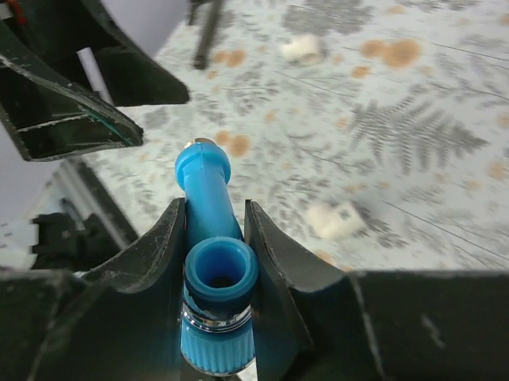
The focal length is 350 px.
How much jaw opening does the small white fitting at (304,49) require?
about 4.1 cm
What is the longest measurement of the small white fitting at (304,49)?
about 5.9 cm
Depth of the small white fitting at (304,49) from the viewer?
about 52.3 cm
